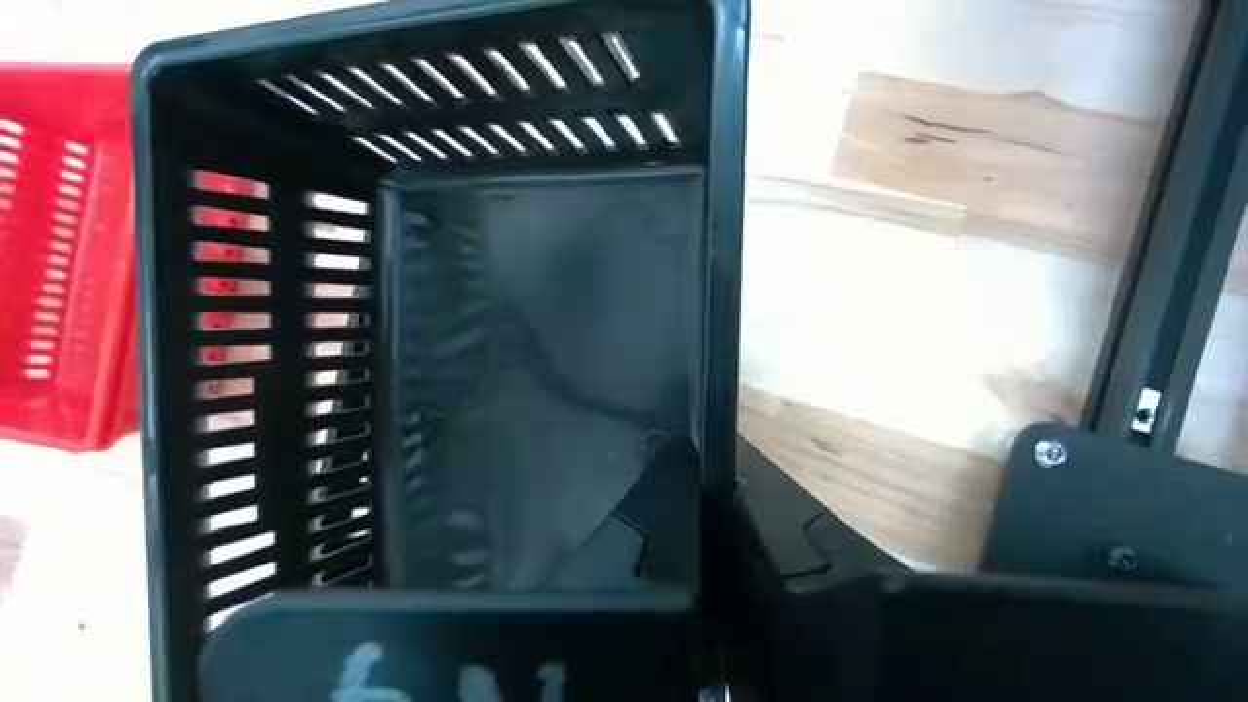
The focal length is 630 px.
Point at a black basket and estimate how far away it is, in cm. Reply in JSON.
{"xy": [451, 332], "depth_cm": 17.2}
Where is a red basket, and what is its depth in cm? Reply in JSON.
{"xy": [59, 256], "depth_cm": 31.6}
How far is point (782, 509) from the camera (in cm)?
7.5
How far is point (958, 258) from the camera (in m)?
0.248
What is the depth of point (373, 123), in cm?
14.5
